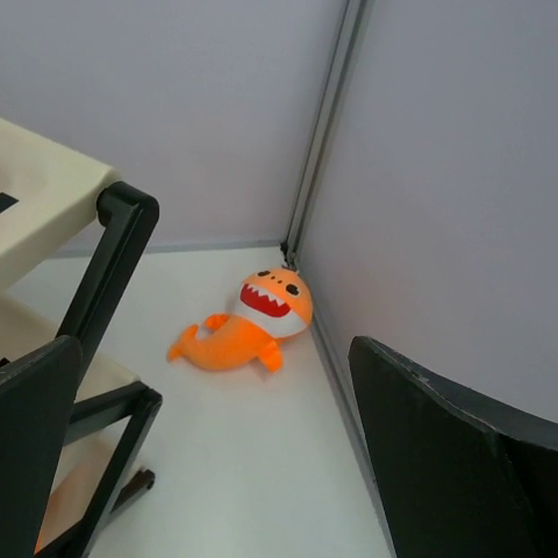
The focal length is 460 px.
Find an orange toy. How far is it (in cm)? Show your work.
Location: (273, 310)
Opposite edges: (207, 370), (306, 286)
Size in pixels = √((306 - 207)² + (370 - 286)²) = 130 px
True size ≈ 18.9 cm
Depth = focal length · true size / size in pixels = 460 · 18.9 / 130 = 66.9 cm
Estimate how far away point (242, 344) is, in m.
0.633
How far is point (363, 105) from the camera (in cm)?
62.0
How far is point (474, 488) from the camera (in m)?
0.077
